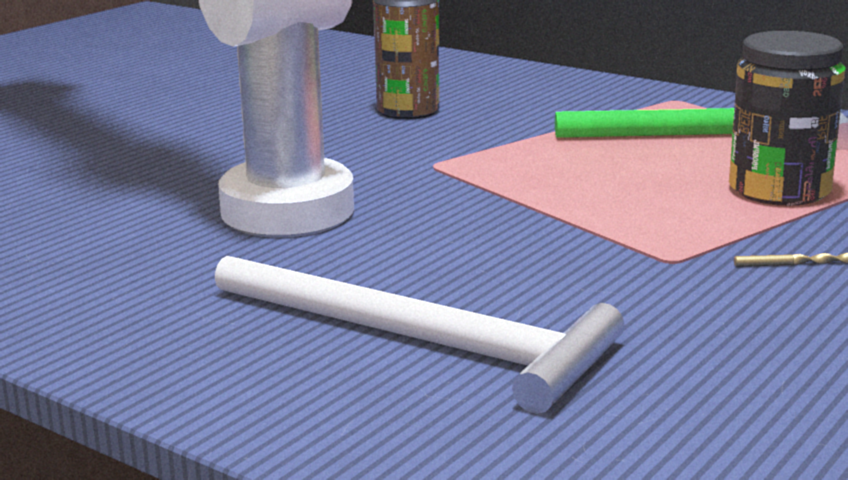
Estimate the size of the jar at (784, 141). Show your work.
Real size ≈ 14.6 cm
Edges: (780, 205), (793, 31)
Size in the image = sqrt((793 - 780)^2 + (205 - 31)^2) = 174 px
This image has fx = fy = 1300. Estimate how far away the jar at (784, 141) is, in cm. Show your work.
Depth = focal length * real size / size in the image = 1300 * 14.6 / 174 = 109.1 cm
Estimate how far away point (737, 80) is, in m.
1.076
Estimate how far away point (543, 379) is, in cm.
76.0
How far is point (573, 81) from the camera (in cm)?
146.1
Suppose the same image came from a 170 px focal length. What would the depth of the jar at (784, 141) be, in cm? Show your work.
Depth = focal length * real size / size in the image = 170 * 14.6 / 174 = 14.3 cm
